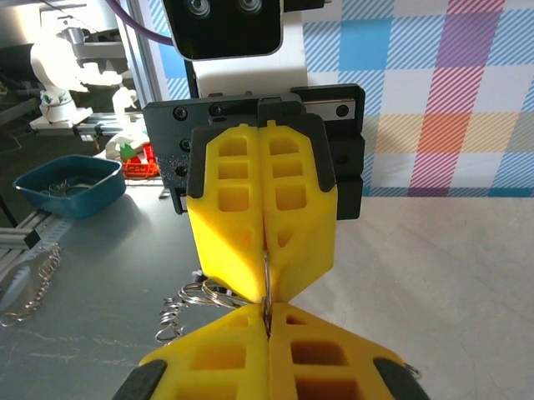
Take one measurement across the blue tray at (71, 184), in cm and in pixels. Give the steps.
True span ≈ 20.7 cm
Edges: (33, 206), (120, 165)
Span in the image = √((120 - 33)² + (206 - 165)²) = 96 px
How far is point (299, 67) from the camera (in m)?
0.150
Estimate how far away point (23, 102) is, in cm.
332.9
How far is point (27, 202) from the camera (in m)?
0.777
